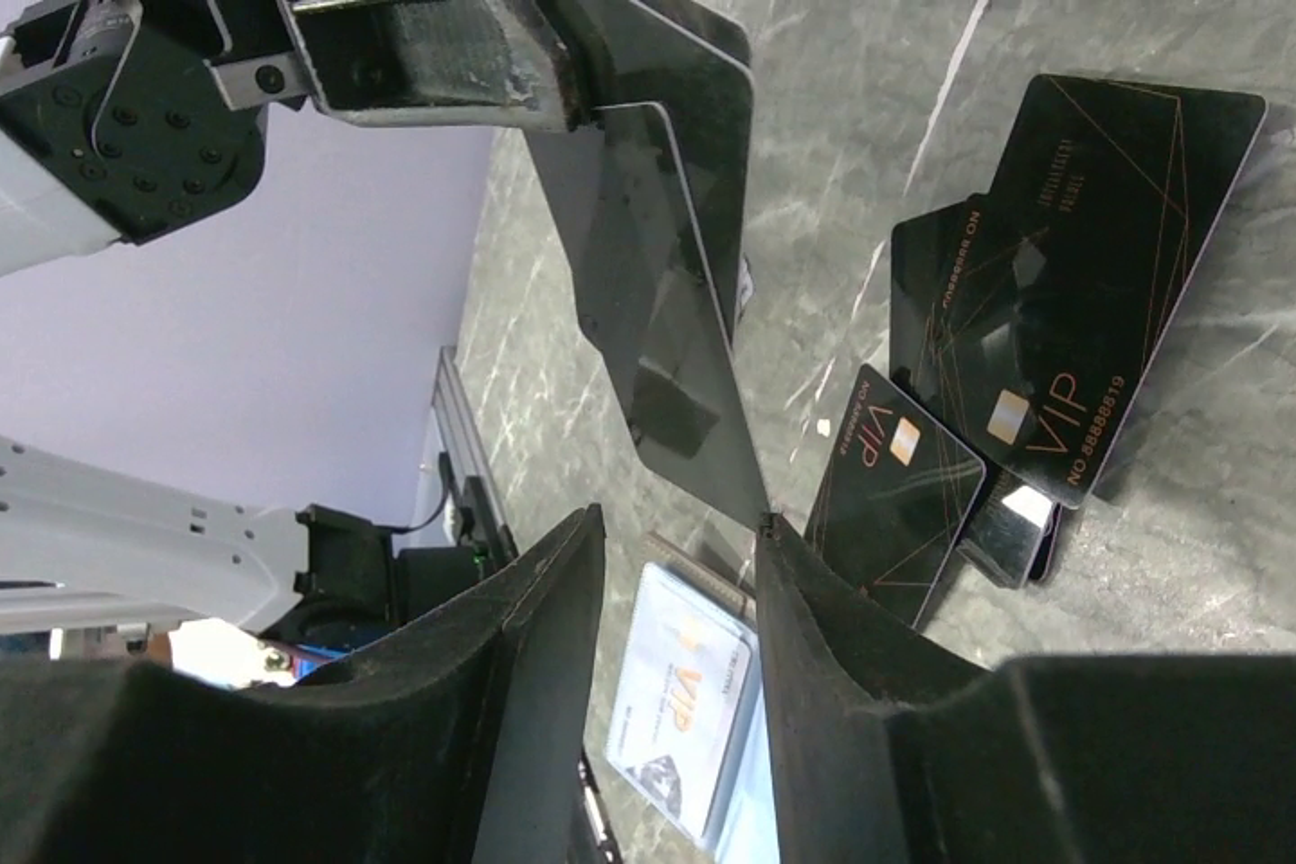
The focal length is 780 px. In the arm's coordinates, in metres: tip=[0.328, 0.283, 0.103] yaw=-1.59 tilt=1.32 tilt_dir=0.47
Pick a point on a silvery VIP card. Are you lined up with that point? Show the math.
Silvery VIP card: pixel (693, 693)
Spot straight below the gripper: (986, 532)
Offset right in the picture ≈ -0.130 m
Offset up in the picture ≈ -0.057 m
Picture right, in the arm's axes = (cos(yaw), sin(yaw)) = (cos(-1.59), sin(-1.59)) = (-0.019, -1.000)
Picture up, in the arm's axes = (-sin(yaw), cos(yaw)) = (1.000, -0.019)
Move = offset right · picture right + offset up · picture up = -0.130 · (-0.019, -1.000) + (-0.057) · (1.000, -0.019) = (-0.055, 0.131) m
New position = tip + move = (0.328, 0.283) + (-0.055, 0.131) = (0.273, 0.414) m
Length of the move = √((-0.055)² + 0.131²) = 0.142 m
Lined up (within 0.02 m)? 0.142 ≥ 0.02, so no
